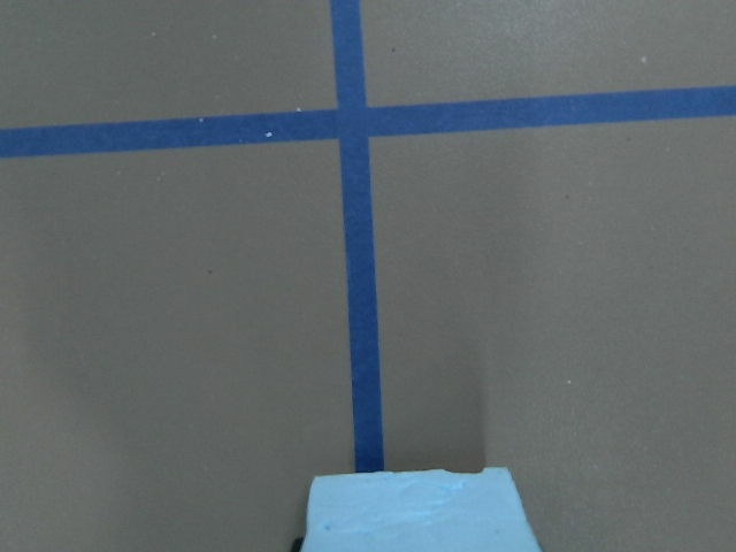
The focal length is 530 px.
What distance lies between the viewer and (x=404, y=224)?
180mm

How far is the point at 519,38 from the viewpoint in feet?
0.585

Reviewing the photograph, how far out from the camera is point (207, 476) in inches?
7.20

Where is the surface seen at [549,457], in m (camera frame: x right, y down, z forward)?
(0.062, 0.062, 0.181)

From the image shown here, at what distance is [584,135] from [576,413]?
94 millimetres

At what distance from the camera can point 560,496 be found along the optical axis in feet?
0.594

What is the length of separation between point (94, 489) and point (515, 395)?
149mm

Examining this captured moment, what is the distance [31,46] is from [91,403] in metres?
0.124

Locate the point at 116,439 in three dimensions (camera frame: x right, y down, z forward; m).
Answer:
(-0.087, 0.057, 0.183)

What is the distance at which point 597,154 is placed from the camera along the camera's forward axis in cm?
17.9

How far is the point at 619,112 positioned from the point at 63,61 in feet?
0.621

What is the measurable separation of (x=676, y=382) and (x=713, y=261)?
43 mm

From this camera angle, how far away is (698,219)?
0.178 metres

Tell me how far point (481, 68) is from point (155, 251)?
0.416 ft

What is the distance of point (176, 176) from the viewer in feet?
0.594

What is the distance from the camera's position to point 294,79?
0.180 metres

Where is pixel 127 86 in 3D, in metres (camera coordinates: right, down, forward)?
(-0.082, -0.064, 0.181)

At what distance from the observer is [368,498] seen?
150 millimetres
